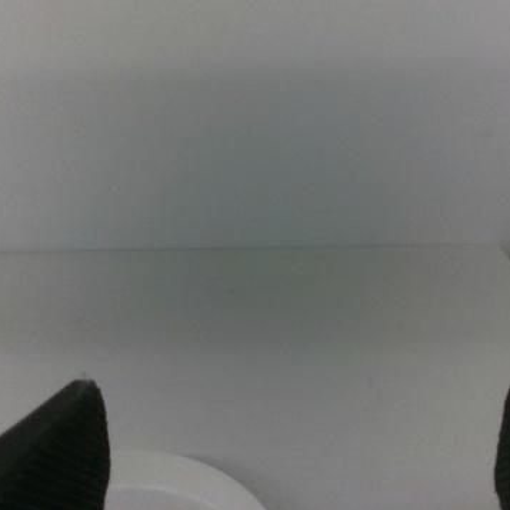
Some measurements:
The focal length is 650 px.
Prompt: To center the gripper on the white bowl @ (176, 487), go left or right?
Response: left

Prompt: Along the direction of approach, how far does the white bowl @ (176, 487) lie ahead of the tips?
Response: approx. 19.3 centimeters

